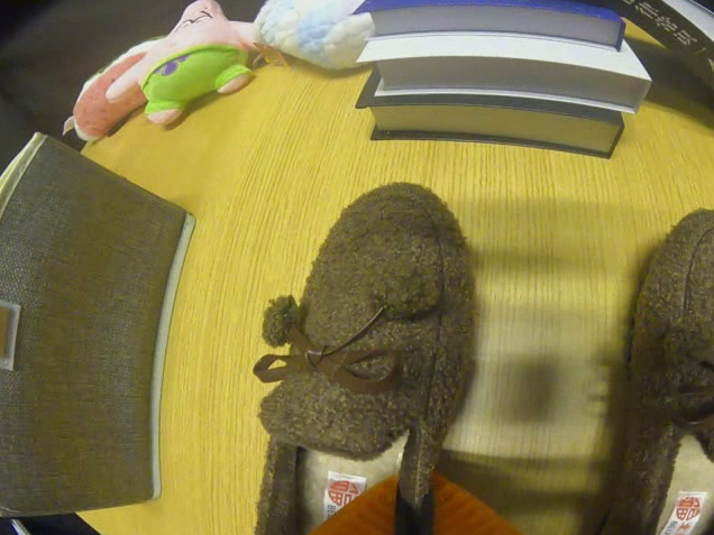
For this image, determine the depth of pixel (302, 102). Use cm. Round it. Somewhere near 31 cm.
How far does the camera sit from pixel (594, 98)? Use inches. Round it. The depth is 7 in.
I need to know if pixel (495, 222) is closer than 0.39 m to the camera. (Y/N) Y
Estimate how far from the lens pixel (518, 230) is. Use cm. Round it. The depth is 20 cm.
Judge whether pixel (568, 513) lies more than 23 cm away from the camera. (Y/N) N
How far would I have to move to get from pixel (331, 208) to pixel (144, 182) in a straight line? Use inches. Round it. roughly 11 in
